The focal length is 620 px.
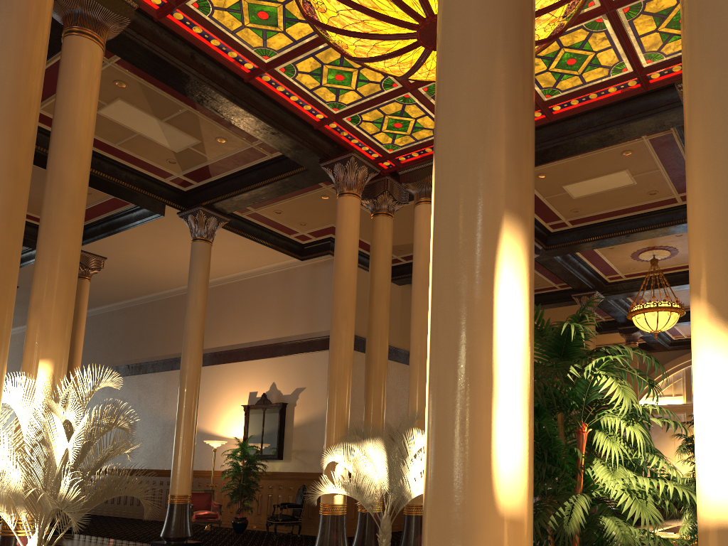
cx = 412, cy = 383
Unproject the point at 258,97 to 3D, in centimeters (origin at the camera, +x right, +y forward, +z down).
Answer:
(-204, 798, -369)

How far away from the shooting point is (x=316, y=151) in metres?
8.95

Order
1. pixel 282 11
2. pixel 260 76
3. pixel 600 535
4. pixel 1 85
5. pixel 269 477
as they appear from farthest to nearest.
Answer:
pixel 269 477
pixel 260 76
pixel 282 11
pixel 1 85
pixel 600 535

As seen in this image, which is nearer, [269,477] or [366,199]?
[366,199]

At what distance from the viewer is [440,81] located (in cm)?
213

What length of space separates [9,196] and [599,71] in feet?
21.0

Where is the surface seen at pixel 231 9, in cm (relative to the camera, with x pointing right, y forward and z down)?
(-198, 656, -397)

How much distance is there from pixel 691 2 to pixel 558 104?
701 cm

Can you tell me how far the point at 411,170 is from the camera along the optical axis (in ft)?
30.3

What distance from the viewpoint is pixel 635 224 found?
11.6 metres

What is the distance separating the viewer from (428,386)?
79.2 inches

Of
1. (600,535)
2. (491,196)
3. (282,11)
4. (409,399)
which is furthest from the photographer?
(409,399)

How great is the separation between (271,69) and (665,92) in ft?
16.0

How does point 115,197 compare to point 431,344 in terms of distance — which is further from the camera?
point 115,197

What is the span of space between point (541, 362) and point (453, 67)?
4.32 feet

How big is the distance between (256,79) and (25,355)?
448cm

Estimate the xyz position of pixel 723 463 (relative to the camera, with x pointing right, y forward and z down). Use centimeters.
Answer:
(74, 148, 19)

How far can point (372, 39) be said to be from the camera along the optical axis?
6218 millimetres

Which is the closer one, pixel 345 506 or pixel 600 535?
pixel 600 535

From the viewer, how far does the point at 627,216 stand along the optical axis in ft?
38.0

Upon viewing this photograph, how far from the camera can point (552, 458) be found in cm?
244

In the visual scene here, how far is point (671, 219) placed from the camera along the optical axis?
443 inches

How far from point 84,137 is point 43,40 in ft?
3.69
